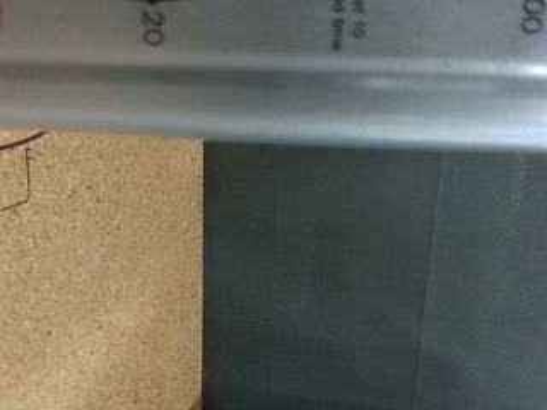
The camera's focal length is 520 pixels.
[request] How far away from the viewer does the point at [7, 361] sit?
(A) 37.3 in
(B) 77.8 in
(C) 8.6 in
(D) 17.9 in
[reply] C
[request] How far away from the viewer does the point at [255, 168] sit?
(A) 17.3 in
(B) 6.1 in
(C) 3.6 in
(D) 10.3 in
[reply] A
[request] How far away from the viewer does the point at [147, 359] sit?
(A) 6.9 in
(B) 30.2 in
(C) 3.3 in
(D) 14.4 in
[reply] D
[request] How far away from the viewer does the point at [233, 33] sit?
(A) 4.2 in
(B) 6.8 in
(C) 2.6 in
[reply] C
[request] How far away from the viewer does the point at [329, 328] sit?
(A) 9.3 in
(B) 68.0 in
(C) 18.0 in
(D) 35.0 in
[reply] C
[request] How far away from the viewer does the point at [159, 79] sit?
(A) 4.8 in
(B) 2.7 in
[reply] B
